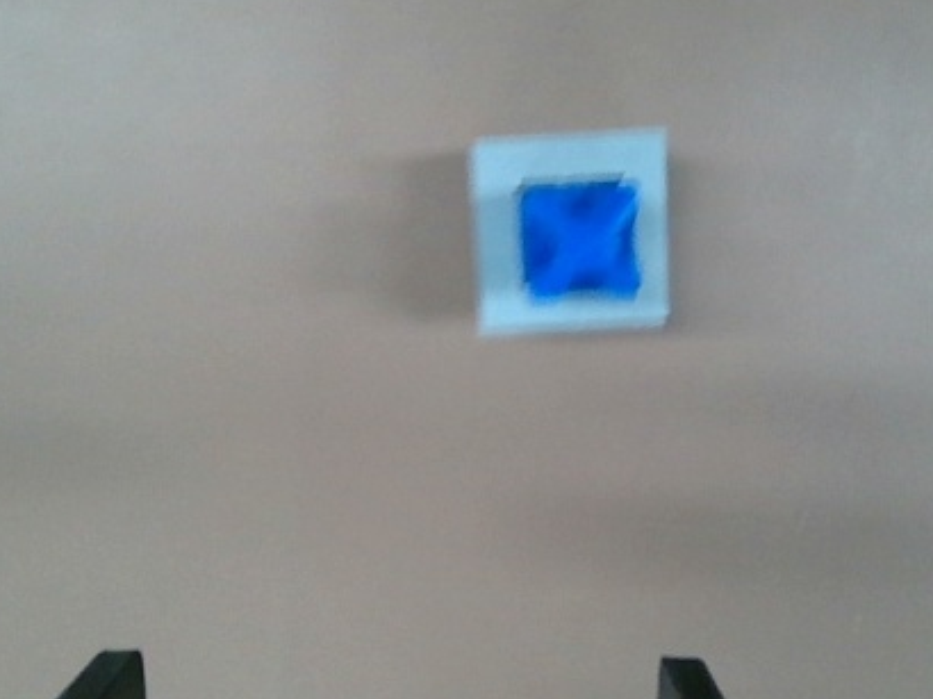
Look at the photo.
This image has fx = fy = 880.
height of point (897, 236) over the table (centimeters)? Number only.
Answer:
0.0
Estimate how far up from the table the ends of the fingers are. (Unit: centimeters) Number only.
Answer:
35.8
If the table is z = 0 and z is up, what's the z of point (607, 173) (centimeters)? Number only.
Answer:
7.7
